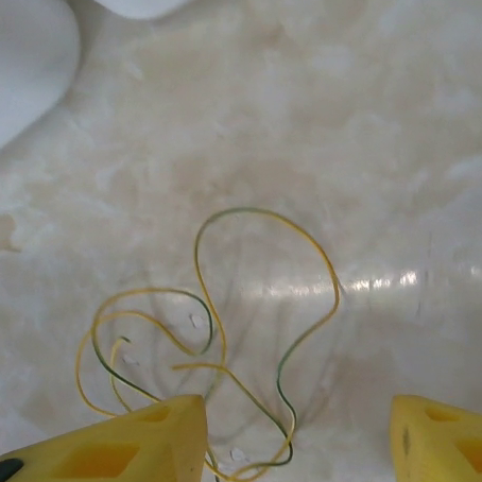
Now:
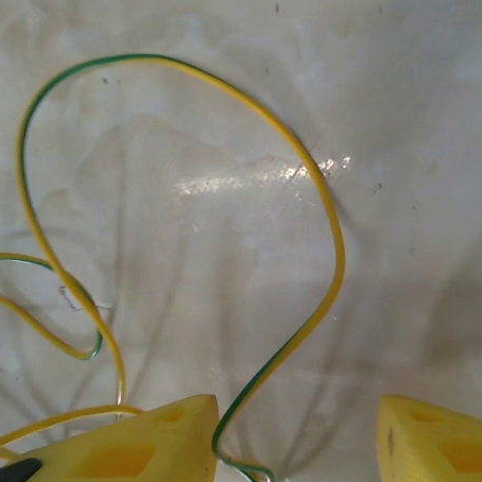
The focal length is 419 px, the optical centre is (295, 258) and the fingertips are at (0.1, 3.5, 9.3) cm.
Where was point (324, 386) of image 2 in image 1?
[326, 370]
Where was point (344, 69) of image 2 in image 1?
[343, 224]
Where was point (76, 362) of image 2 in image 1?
[189, 358]
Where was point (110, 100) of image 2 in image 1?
[237, 225]
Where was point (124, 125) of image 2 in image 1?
[241, 237]
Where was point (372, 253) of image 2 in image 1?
[351, 303]
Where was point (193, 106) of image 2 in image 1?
[276, 232]
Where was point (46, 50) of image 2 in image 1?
[210, 202]
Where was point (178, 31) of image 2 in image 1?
[276, 203]
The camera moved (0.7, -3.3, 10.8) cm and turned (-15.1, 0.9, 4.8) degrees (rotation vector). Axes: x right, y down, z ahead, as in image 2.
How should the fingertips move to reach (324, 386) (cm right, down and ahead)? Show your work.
Match in image 1: (326, 370)
Lens distortion: small
With the camera's turn undone = (326, 370) rotated by (15.1, -0.9, -4.8) degrees = (323, 254)
Shift in y = 254 - 386 = -132 px
Pixels from centre = 254 - 258 = -4 px
Depth = (focal length · move down - pixels from centre · move ahead) / shift = (419 · (-3.3) - (-4) · 10.8) / (-132) = (-1382.7 - (-43.2)) / (-132) = -1339.5 / (-132) = 10.1 cm
Right of the camera = (x - centre x) · depth / focal length = (324 - 295) · 10.1 / 419 = 0.7 cm
Down from the camera = (y - centre y) · depth / focal length = (386 - 258) · 10.1 / 419 = 3.1 cm
Offset = (right, down, depth) - fingertips = (0.7, 3.1, 10.1) - (0.1, 3.5, 9.3) = (0.6, -0.4, 0.8) cm
Between the fingers? maybe
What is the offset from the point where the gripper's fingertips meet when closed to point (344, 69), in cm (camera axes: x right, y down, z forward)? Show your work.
Match in image 1: (343, 224)
Lens distortion: small
With the camera's turn undone = (343, 224) rotated by (15.1, -0.9, -4.8) degrees = (331, 104)
Shift in y = 104 - 69 = 35 px
Pixels from centre = 104 - 258 = -154 px
Depth = (focal length · move down - pixels from centre · move ahead) / shift = (419 · (-3.3) - (-154) · 10.8) / 35 = (-1382.7 - (-1663.2)) / 35 = 280.5 / 35 = 8.0 cm
Right of the camera = (x - centre x) · depth / focal length = (344 - 295) · 8.0 / 419 = 0.9 cm
Down from the camera = (y - centre y) · depth / focal length = (69 - 258) · 8.0 / 419 = -3.6 cm
Offset = (right, down, depth) - fingertips = (0.9, -3.6, 8.0) - (0.1, 3.5, 9.3) = (0.8, -7.1, -1.3) cm
Between the fingers? no
